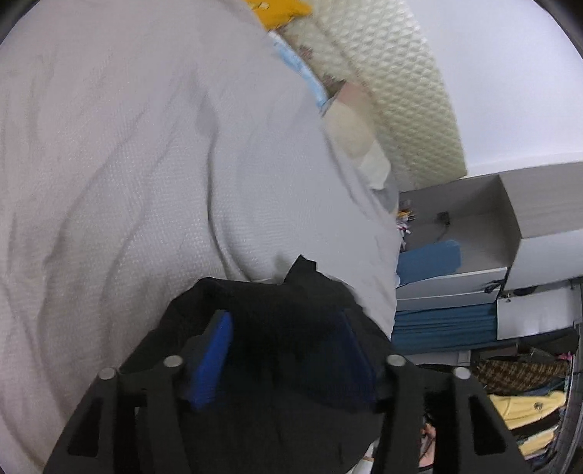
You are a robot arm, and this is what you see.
<question>How far off is the surface at 272,233 from whoever took this picture?
(A) 0.25 m
(B) 0.72 m
(C) 0.42 m
(D) 1.22 m</question>
<answer>C</answer>
<question>How far into the scene is the surface at 227,246, counting from the camera?
(A) 0.65 m
(B) 0.17 m
(C) 1.25 m
(D) 0.33 m</question>
<answer>D</answer>
<question>Is the surface at 282,143 more in the foreground than the surface at 135,106?
(A) Yes
(B) No</question>
<answer>B</answer>
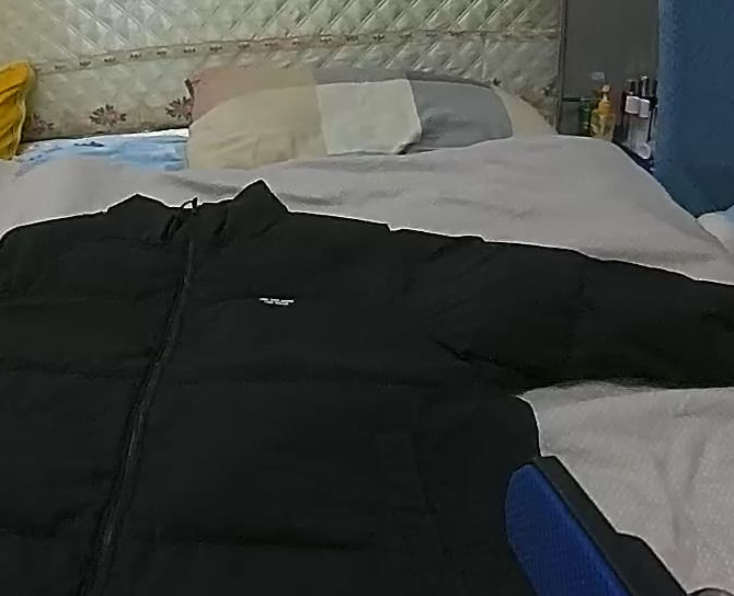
<question>How far off is the surface at 129,433 from whoever took this picture?
(A) 0.94 m
(B) 0.22 m
(C) 0.46 m
(D) 0.11 m</question>
<answer>C</answer>
<question>How far into the scene is the surface at 81,12, counting from the camera?
(A) 0.39 m
(B) 1.19 m
(C) 0.68 m</question>
<answer>B</answer>
<question>Is the surface at 240,261 more in the foreground than the surface at 271,393?
(A) Yes
(B) No</question>
<answer>B</answer>
